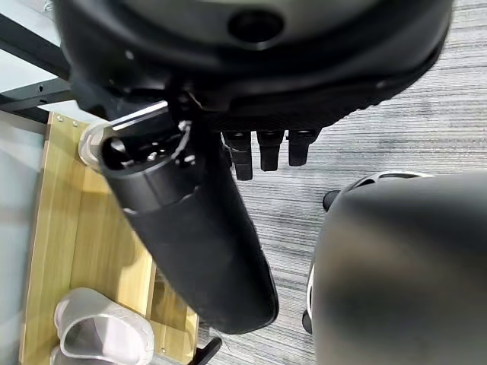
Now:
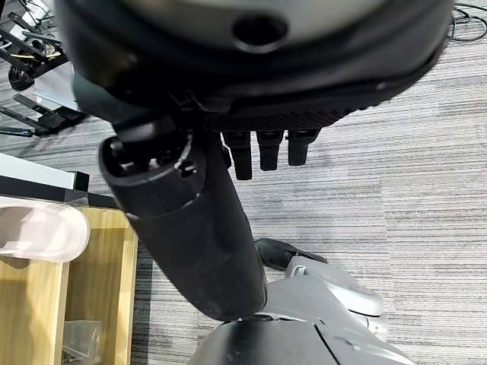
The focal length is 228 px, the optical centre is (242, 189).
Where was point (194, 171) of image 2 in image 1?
on the gripper
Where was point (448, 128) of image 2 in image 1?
out of view
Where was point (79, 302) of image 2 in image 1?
hidden
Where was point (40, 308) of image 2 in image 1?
hidden
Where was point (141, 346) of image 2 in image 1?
hidden
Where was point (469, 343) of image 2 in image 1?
out of view
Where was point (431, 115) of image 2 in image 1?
out of view
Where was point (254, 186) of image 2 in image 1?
[334, 132]
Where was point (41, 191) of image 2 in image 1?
hidden
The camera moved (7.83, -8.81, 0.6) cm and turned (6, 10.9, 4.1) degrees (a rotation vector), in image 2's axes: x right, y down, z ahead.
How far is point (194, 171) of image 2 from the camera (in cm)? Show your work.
Same point in image 1: it moves with the camera, so can't triangulate
Estimated depth ≈ 6.0 cm
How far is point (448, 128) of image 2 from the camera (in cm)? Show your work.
Same point in image 1: out of view, so can't triangulate
Estimated depth ≈ 55.1 cm
